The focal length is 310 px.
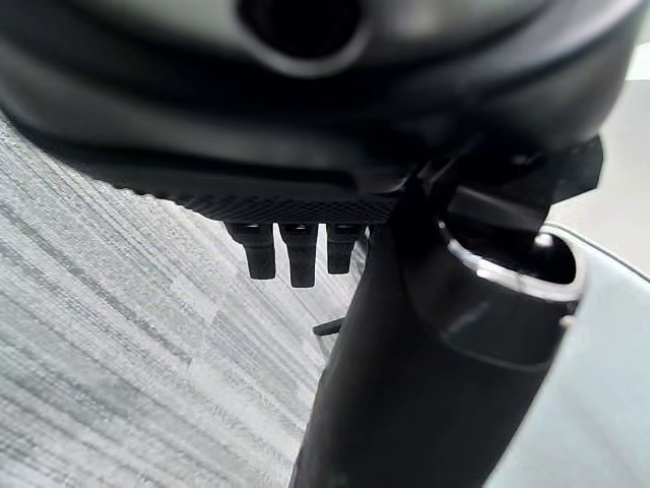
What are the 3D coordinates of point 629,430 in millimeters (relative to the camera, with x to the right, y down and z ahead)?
(403, 242, 425)

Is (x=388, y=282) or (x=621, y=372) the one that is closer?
(x=388, y=282)

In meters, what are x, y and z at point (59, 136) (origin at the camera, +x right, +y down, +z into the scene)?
(-0.047, -0.020, 0.052)

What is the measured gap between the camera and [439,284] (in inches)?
2.14

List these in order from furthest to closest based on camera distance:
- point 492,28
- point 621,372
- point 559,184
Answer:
point 621,372 > point 559,184 > point 492,28

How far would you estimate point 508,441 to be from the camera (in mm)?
63

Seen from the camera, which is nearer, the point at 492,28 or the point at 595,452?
the point at 492,28

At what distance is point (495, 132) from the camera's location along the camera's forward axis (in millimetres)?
55

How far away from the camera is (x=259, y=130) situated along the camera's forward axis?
5.2cm

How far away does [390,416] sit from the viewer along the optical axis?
0.202ft

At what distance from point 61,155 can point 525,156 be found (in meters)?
0.086

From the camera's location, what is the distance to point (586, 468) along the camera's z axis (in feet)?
1.452

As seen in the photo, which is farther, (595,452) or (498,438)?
(595,452)

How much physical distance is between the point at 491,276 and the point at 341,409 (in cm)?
4.4

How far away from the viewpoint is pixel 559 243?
0.187ft

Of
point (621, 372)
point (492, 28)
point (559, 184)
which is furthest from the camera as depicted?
point (621, 372)

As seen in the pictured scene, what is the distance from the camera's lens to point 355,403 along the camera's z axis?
66 mm

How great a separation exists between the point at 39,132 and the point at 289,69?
0.044m

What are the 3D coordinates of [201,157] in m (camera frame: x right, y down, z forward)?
(-0.025, -0.018, 0.056)

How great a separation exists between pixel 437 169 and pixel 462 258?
19mm

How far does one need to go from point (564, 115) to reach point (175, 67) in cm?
6.3

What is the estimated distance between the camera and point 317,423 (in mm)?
78
